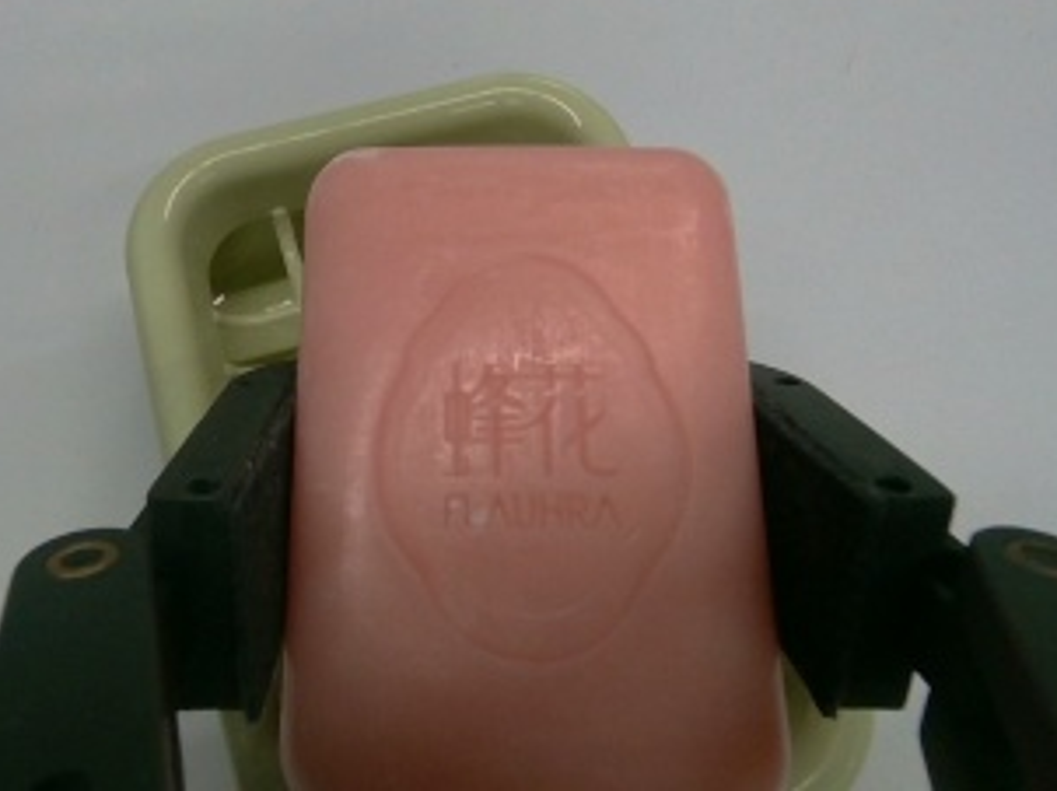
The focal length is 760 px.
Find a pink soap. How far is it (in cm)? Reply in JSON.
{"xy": [530, 635], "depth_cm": 7.0}
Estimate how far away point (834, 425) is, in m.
0.08
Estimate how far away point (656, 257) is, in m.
0.08
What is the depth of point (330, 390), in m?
0.08
